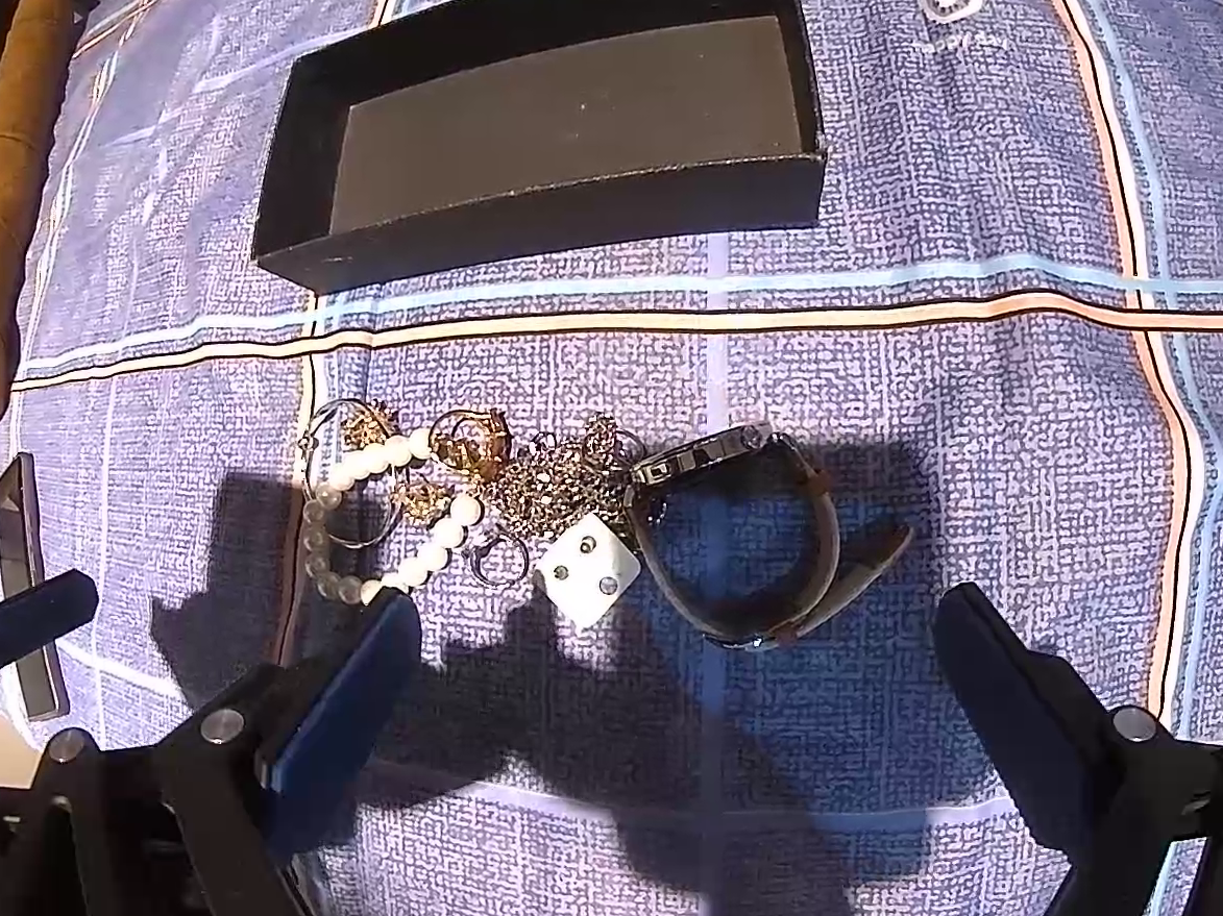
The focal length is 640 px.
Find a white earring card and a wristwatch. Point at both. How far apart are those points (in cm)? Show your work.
White earring card: pixel (589, 566), depth ≈ 19.2 cm
Wristwatch: pixel (751, 535), depth ≈ 18.8 cm
Offset across the image ≈ 5.0 cm
Depth offset = 19.2 - 18.8 = 0.4 cm
Distance = √(offset across the image² + depth offset²) = √(5.0² + 0.4²) = 5.0 cm
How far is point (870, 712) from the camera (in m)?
0.168
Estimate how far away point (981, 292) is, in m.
0.185
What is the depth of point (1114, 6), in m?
0.180
